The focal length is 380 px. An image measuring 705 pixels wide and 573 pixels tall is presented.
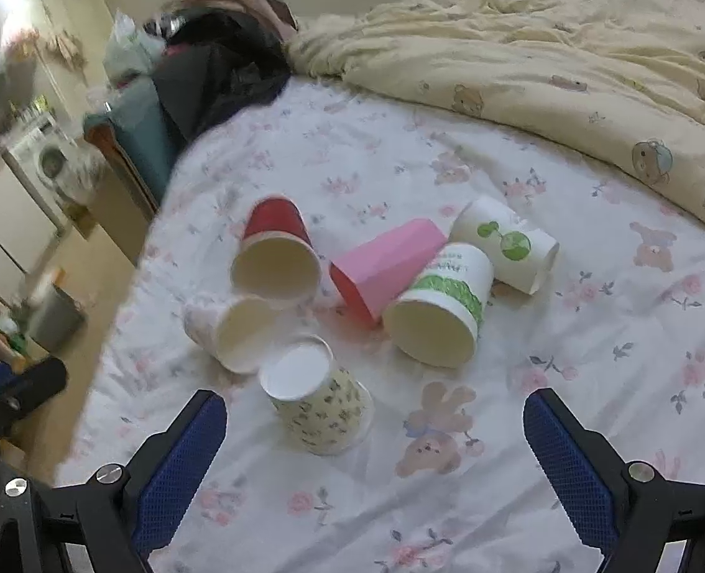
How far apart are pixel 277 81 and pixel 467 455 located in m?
1.032

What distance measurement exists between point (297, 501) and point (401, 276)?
194mm

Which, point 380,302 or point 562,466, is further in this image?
point 380,302

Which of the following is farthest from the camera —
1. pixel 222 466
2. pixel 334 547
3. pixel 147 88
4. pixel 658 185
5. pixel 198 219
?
pixel 147 88

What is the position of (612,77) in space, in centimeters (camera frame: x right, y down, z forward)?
(37.7, -31.1, 40.4)

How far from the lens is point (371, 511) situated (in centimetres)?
21.9

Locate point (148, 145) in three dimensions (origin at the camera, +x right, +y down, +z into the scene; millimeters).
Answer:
(-383, -259, 605)

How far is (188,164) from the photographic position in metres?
0.657

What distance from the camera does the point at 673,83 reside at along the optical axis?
36.0 cm

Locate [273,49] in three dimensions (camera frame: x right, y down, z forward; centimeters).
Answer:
(-26.8, -76.9, 105.6)

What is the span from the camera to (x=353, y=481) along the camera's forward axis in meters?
0.246

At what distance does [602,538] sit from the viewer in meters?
0.053

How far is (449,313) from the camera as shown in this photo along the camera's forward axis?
24.6 cm

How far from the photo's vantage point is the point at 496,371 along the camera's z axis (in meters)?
0.274

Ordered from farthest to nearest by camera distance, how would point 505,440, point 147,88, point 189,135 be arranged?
point 189,135 > point 147,88 > point 505,440

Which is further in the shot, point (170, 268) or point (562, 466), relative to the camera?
point (170, 268)

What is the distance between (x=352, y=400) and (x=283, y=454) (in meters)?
0.075

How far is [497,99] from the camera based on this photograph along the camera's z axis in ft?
1.490

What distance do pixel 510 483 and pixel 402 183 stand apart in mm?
376

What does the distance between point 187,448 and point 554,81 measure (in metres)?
0.557

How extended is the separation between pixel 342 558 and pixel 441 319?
0.175 meters

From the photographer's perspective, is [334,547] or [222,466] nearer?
[334,547]

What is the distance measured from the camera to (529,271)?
11.05 inches
